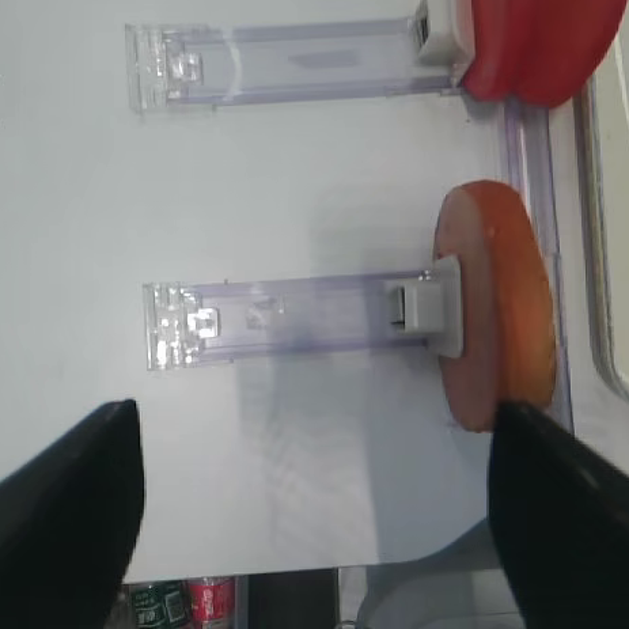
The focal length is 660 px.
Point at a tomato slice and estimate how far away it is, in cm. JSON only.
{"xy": [579, 10], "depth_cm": 23.2}
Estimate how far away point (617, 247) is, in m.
0.31
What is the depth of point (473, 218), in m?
0.23
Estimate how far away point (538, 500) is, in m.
0.10
